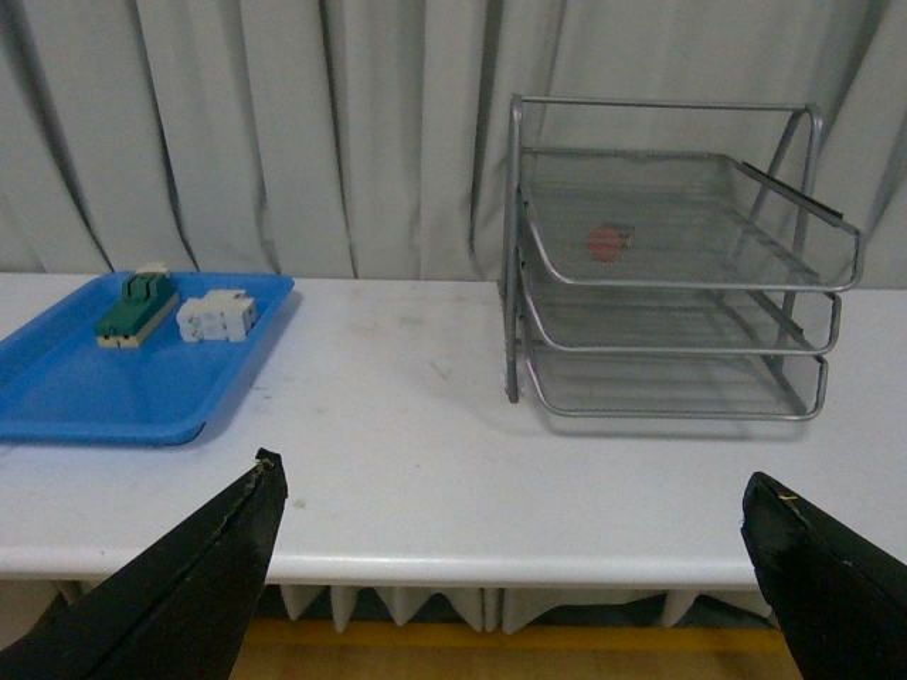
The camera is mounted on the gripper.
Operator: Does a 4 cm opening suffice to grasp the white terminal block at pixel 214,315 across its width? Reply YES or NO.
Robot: NO
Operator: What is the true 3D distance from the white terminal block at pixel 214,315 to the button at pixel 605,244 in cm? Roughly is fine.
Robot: roughly 45 cm
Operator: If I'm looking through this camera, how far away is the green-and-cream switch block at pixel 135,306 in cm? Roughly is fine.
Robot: Close to 64 cm.
